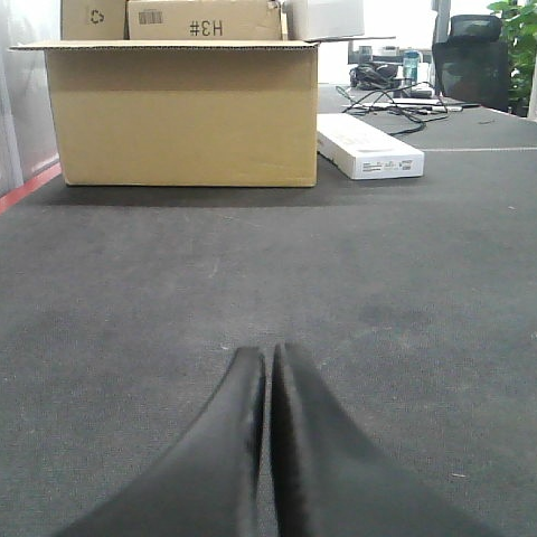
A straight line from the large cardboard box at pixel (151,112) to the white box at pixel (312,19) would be 30.4 cm long.
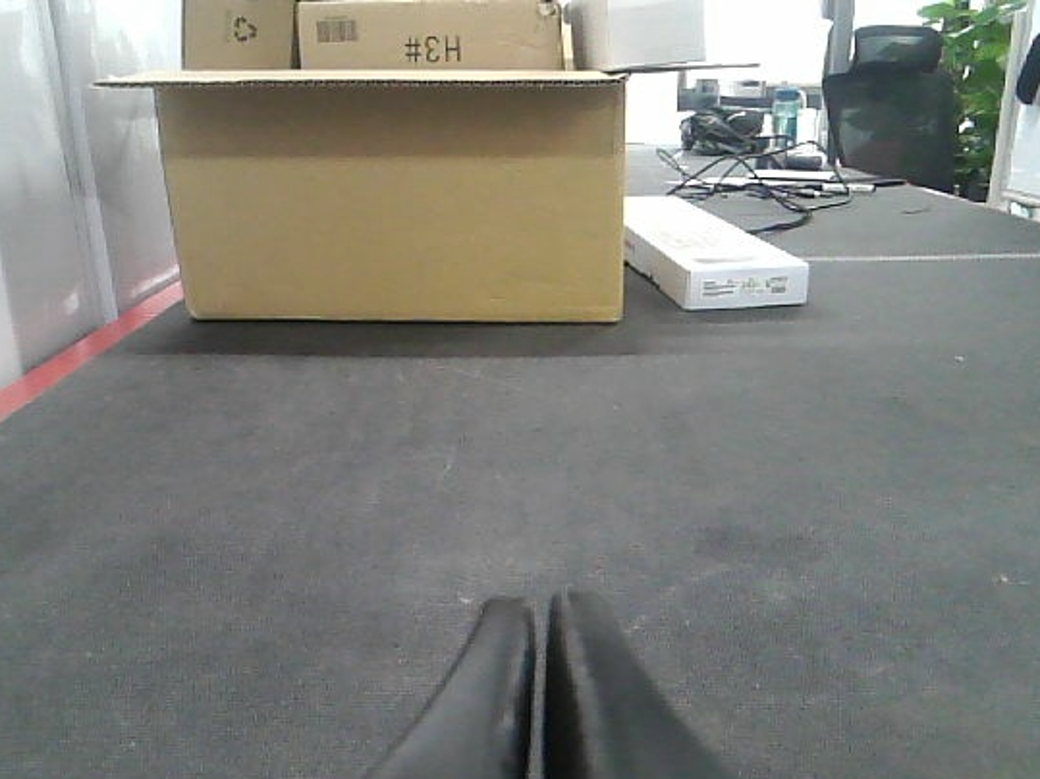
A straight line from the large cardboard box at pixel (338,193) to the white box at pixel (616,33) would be 30.4 cm long.
